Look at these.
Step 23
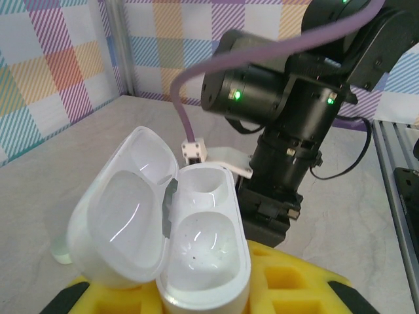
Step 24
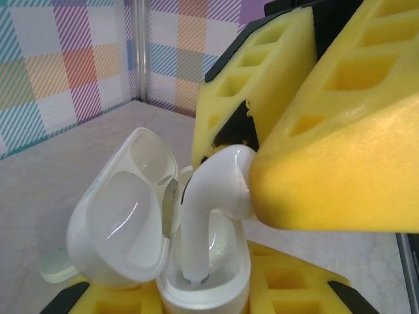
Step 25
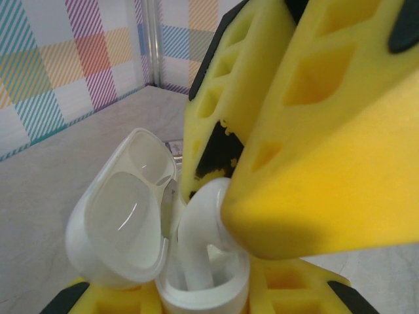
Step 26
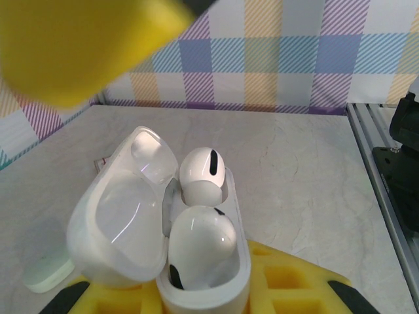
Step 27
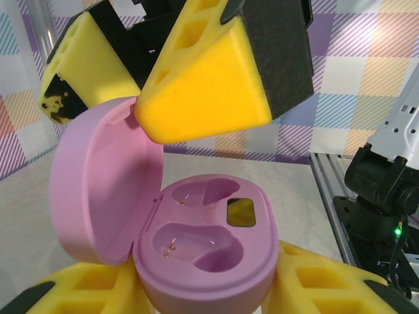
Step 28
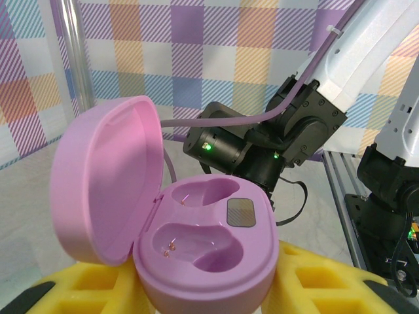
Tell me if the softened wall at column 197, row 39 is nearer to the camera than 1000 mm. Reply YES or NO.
YES.

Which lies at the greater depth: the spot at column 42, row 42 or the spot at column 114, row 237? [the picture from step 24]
The spot at column 42, row 42 is the more distant one.

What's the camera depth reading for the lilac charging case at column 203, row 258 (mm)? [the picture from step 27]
Around 66 mm.

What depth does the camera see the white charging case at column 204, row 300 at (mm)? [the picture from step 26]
Somewhere near 51 mm.

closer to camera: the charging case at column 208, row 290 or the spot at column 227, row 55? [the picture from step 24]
The nearer one is the charging case at column 208, row 290.

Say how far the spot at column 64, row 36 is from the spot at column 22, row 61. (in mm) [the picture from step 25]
I get 109 mm.

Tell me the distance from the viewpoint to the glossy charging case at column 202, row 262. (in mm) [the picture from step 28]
Roughly 68 mm.

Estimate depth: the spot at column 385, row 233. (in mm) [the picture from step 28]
It's roughly 392 mm from the lens.

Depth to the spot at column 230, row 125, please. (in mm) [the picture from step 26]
611 mm or so.

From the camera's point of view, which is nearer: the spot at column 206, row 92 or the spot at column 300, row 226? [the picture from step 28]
the spot at column 300, row 226

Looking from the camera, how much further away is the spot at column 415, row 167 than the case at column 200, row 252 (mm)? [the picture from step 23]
421 mm.

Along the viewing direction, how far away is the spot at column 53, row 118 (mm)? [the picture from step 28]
727 mm from the camera.

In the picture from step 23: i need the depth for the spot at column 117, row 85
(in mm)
About 837 mm from the camera.

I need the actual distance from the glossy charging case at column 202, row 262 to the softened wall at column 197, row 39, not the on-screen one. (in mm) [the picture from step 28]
It's about 689 mm.

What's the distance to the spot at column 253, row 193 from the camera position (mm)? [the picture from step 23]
233 mm.

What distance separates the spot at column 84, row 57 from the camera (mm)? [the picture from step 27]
Roughly 144 mm from the viewpoint.

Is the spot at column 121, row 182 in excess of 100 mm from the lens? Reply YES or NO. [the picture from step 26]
NO.

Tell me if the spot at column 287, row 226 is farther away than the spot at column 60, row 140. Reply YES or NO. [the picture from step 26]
NO.

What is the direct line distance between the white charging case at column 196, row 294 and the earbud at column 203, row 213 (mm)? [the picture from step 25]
About 21 mm apart.

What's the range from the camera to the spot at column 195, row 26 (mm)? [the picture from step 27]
73 mm from the camera.

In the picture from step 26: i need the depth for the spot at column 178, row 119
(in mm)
Depth: 657 mm.

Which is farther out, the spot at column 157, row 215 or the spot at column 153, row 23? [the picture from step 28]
That's the spot at column 153, row 23.

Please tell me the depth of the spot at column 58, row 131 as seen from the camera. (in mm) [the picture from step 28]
Looks like 750 mm.

